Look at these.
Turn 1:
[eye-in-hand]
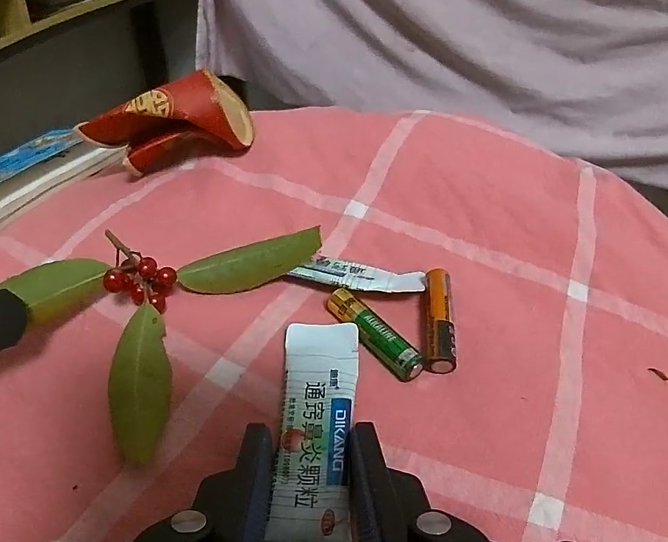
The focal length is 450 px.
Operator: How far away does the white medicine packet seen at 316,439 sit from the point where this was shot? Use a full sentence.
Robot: The depth at the white medicine packet seen at 316,439 is 4.6 in.
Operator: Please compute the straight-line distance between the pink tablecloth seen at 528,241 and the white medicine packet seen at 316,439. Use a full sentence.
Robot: The real-world distance between the pink tablecloth seen at 528,241 and the white medicine packet seen at 316,439 is approximately 5.1 in.
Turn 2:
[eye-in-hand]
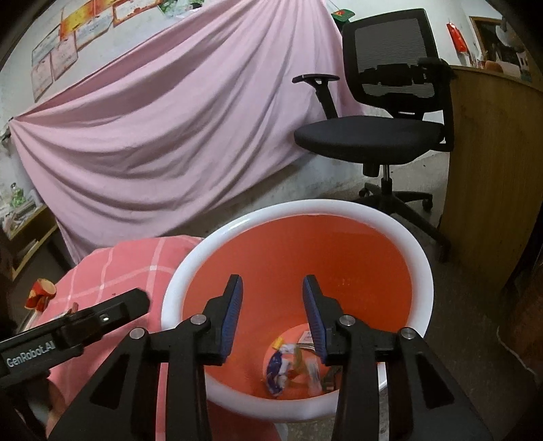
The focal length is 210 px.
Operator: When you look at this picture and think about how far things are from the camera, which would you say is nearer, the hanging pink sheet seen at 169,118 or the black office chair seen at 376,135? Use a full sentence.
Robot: Of the hanging pink sheet seen at 169,118 and the black office chair seen at 376,135, the camera is closer to the black office chair.
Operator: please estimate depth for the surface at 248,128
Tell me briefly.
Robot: The surface at 248,128 sits 34.4 in from the camera.
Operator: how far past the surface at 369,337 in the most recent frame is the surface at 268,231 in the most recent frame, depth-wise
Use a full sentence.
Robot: Along the depth axis, the surface at 268,231 in the most recent frame lies beyond the surface at 369,337 in the most recent frame by 9.5 in.
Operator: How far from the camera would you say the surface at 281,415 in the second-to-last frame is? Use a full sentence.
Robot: The surface at 281,415 in the second-to-last frame appears at a camera distance of 5.0 in.
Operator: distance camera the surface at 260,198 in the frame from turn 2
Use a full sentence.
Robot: In camera coordinates, the surface at 260,198 in the frame from turn 2 has a depth of 44.5 in.
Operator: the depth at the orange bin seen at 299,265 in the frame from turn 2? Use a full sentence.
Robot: The orange bin seen at 299,265 in the frame from turn 2 sits 12.1 in from the camera.
